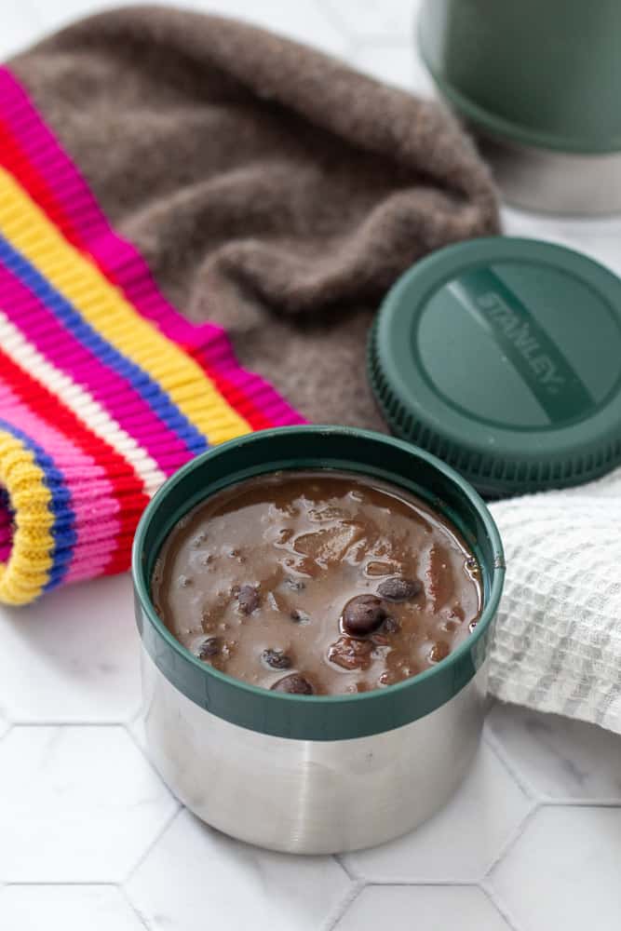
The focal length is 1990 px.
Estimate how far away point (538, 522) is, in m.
0.62
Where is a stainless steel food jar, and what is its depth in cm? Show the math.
Position in the image: (312, 735)
Opposite edges: (304, 851), (330, 426)
Size in pixels = √((330 − 304)² + (851 − 426)²) = 426 px
True size ≈ 12.1 cm
Distance from the camera = focal length × true size / size in pixels = 1990 × 12.1 / 426 = 56.5 cm
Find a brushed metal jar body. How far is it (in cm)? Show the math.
Position in the image: (310, 771)
Opposite edges: (154, 762), (461, 776)
Size in pixels = √((461 − 154)² + (776 − 762)²) = 307 px
True size ≈ 8.7 cm
Distance from the camera = focal length × true size / size in pixels = 1990 × 8.7 / 307 = 56.4 cm
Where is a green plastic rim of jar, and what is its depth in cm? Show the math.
Position in the image: (311, 457)
Opposite edges: (135, 602), (501, 558)
Size in pixels = √((501 − 135)² + (602 − 558)²) = 369 px
True size ≈ 10.5 cm
Distance from the camera = focal length × true size / size in pixels = 1990 × 10.5 / 369 = 56.6 cm
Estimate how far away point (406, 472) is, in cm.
60.4
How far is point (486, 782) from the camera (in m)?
0.61
